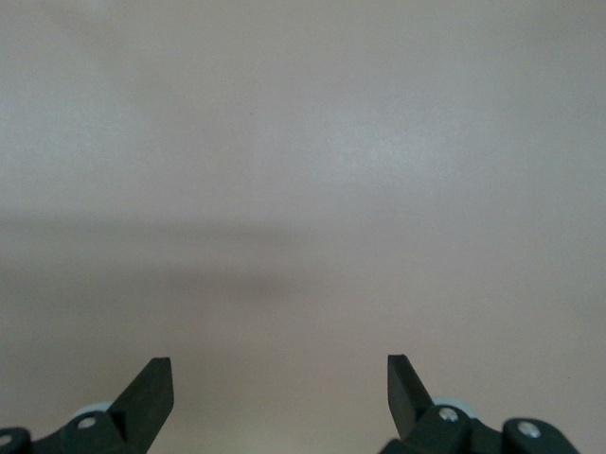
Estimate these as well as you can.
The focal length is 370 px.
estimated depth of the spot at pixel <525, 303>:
622 millimeters
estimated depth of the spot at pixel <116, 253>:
637 millimeters
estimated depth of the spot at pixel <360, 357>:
643 millimeters
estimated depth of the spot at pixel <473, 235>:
612 millimeters
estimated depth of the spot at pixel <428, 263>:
620 millimeters
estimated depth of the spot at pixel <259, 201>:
619 millimeters
